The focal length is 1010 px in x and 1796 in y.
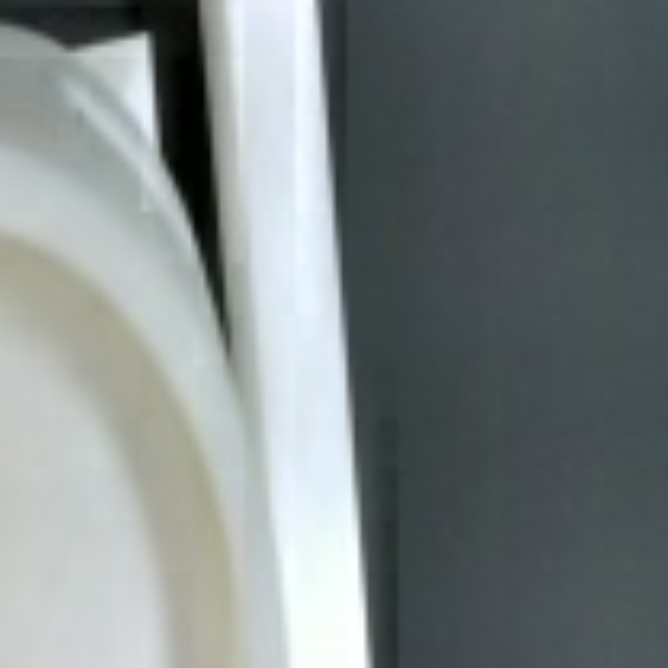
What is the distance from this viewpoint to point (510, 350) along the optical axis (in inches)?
10.76

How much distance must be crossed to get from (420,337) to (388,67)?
4.0cm

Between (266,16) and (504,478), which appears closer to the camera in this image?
(266,16)

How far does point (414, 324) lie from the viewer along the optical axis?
265mm

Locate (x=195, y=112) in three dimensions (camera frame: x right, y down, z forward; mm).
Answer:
(-33, -30, 244)

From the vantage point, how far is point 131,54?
0.751 ft

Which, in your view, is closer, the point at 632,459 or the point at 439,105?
the point at 439,105

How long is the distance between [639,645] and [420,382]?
7.6 cm

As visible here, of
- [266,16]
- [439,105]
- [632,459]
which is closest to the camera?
[266,16]

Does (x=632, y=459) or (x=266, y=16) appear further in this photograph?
(x=632, y=459)

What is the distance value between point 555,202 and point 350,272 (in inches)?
2.23

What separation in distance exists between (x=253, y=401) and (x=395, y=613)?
0.205 ft

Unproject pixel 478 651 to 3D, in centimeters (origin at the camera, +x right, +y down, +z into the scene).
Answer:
(3.8, 4.7, 27.4)

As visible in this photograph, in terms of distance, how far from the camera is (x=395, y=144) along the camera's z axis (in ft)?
0.857

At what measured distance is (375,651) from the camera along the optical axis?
0.265m

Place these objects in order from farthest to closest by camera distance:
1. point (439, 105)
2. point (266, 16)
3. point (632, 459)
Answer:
1. point (632, 459)
2. point (439, 105)
3. point (266, 16)

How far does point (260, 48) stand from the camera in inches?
8.61

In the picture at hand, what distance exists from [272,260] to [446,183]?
0.203 feet

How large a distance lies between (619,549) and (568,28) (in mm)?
80

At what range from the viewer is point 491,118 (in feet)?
0.882

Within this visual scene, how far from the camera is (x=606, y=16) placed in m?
0.277

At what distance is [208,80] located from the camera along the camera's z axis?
234mm

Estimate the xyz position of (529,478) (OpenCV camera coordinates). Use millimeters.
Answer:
(51, 22, 277)
